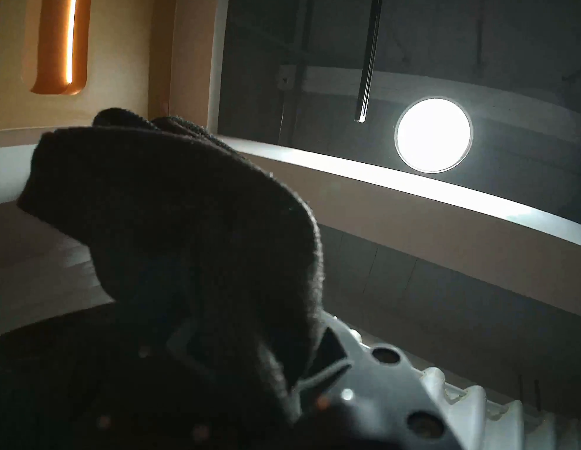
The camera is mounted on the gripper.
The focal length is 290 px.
**Estimate, in the real 3D scene, the distance from the round ceiling light at (433, 134) to the point at (8, 231). Round it.**
9 ft

**Which has the larger distance to the camera, the point at (8, 231) or the point at (543, 141)?**
the point at (543, 141)

**Work out how far the point at (543, 141) is from the point at (292, 116). Round it.**
10 ft

